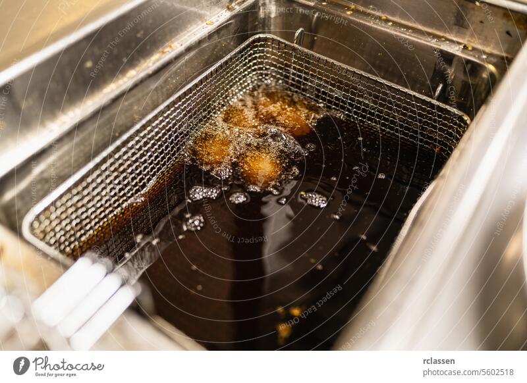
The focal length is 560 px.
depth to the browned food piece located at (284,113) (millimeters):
440
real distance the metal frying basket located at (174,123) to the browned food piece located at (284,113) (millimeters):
89
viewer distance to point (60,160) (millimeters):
365
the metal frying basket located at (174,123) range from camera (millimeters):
410
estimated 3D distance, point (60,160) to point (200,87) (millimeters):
121
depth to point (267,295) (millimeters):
353
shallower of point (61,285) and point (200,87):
point (61,285)
